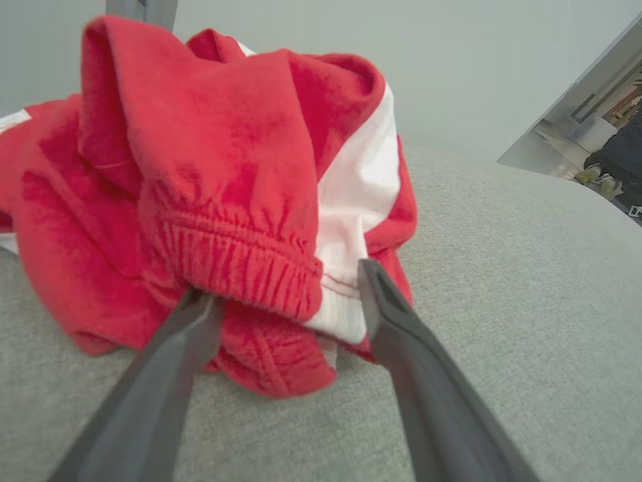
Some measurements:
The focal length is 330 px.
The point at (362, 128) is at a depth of 120 mm.
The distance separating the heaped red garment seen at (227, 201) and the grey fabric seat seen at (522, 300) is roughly 227 mm.
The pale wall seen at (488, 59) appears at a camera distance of 696 mm.
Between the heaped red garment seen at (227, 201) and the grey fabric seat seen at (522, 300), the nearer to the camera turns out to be the heaped red garment.
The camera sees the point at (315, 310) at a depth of 98 mm.
